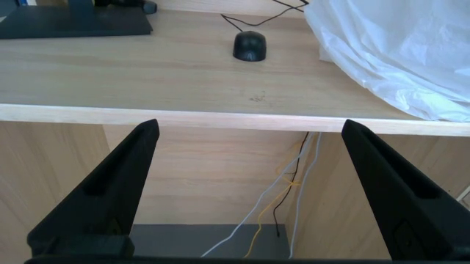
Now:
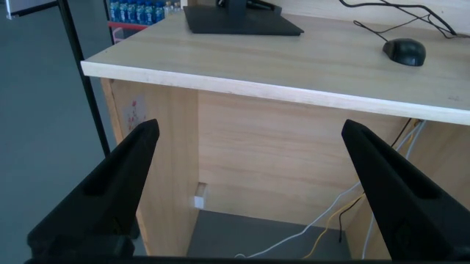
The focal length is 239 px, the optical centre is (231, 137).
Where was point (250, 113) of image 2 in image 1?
hidden
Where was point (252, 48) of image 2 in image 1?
[72, 52]
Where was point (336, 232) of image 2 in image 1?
[273, 227]
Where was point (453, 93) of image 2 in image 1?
[263, 91]
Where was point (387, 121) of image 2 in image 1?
hidden
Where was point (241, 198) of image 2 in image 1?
[172, 204]
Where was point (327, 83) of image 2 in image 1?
[111, 91]
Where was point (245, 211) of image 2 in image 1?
[181, 216]
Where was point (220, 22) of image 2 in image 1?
[56, 24]
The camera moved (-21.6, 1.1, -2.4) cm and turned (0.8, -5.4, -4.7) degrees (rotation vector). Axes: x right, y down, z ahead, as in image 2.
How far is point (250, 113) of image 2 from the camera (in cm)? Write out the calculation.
Same point in image 1: hidden, so can't triangulate
Depth ≈ 77.4 cm
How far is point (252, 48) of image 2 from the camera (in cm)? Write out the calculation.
Same point in image 1: (72, 52)
Lens distortion: small
Corrected for the turn = (72, 52) rotated by (-0.8, 5.4, 4.7) degrees = (110, 49)
Disparity in x = 110 − 252 = -142 px
Pixels from centre = 110 − 231 = -121 px
Depth = (focal length × move right − pixels from centre × move ahead) ÷ disparity = (239 × (-21.6) − (-121) × (-2.4)) ÷ (-142) = (-5162.4 − 290.4) ÷ (-142) = -5452.8 ÷ (-142) = 38.4 cm
